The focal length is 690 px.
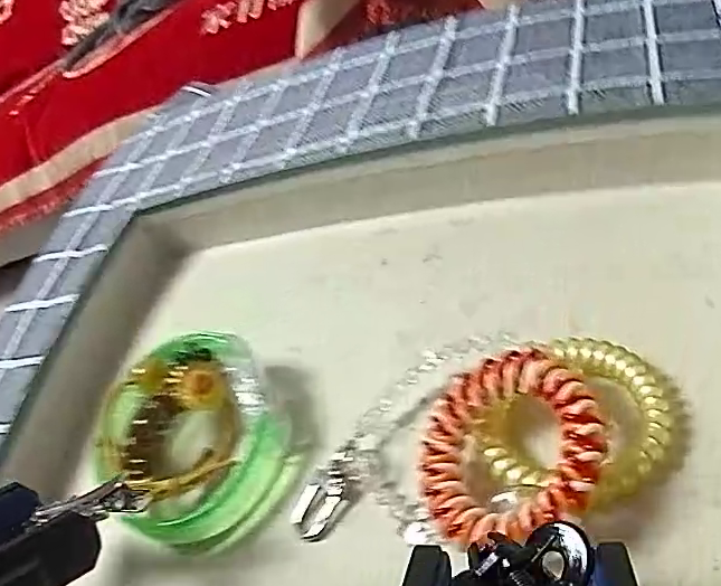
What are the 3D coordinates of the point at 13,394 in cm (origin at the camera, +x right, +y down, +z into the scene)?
(-19.5, 4.7, 34.6)

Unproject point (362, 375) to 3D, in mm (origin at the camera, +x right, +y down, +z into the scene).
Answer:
(1, 27, 231)

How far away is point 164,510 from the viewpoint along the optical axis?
0.699ft

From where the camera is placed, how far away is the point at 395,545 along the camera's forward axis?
0.595 ft

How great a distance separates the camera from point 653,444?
0.526ft

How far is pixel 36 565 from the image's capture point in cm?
16.5

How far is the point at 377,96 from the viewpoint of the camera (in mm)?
378

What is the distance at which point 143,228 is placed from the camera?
336 mm

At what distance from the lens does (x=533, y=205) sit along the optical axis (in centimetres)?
25.4

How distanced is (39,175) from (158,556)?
1.330 m

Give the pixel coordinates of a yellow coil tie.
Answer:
(634,415)

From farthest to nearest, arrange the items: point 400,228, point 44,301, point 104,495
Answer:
point 44,301
point 400,228
point 104,495

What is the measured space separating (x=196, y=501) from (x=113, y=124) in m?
1.147

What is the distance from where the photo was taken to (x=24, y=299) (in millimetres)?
409

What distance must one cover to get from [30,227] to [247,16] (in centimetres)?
78.9

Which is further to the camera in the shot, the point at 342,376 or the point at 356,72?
the point at 356,72

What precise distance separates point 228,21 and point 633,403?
1.039 meters

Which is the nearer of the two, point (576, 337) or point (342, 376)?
point (576, 337)
